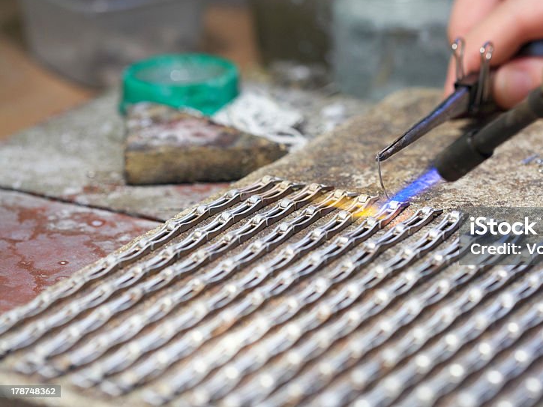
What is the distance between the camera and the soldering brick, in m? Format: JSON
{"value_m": 0.545}

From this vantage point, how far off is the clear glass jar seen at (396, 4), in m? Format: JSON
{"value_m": 0.623}

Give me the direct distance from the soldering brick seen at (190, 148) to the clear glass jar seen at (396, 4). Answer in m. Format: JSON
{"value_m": 0.134}

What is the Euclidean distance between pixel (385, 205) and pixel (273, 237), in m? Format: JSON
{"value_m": 0.047}

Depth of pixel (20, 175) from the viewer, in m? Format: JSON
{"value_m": 0.559}

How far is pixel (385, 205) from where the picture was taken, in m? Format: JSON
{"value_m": 0.490}

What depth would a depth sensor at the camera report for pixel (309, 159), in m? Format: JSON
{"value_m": 0.529}

